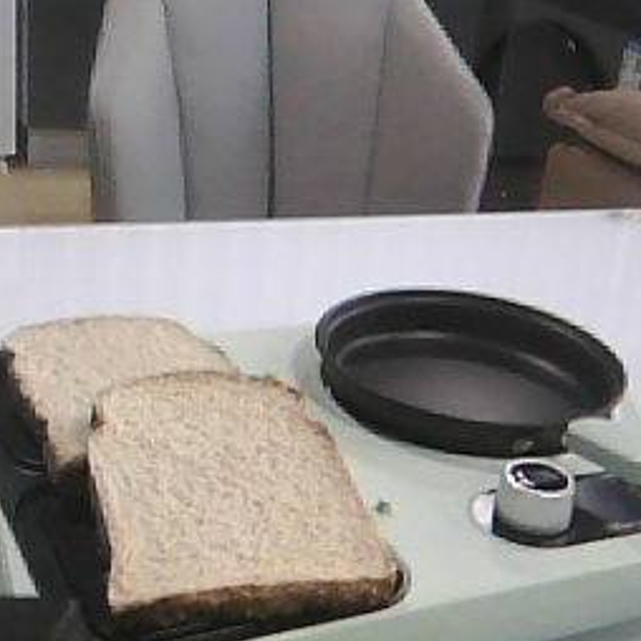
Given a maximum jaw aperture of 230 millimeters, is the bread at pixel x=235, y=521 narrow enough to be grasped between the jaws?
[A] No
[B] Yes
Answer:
[B]
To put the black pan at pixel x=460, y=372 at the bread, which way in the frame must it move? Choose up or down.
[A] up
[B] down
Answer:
[B]
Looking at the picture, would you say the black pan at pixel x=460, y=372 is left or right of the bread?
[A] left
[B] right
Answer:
[B]
